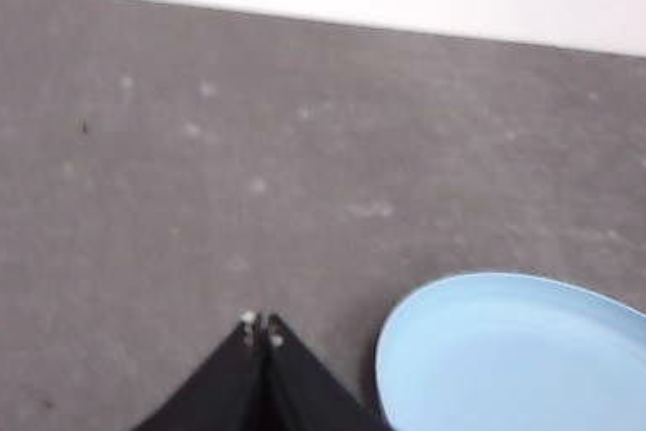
The plate at pixel (569, 396) lies at roughly 39.0 cm from the camera.
To point straight at the plate at pixel (569, 396), the robot's hand shifts in its camera picture down.
The arm's lateral step to align the jaws with the plate at pixel (569, 396) is 15.6 cm to the right.
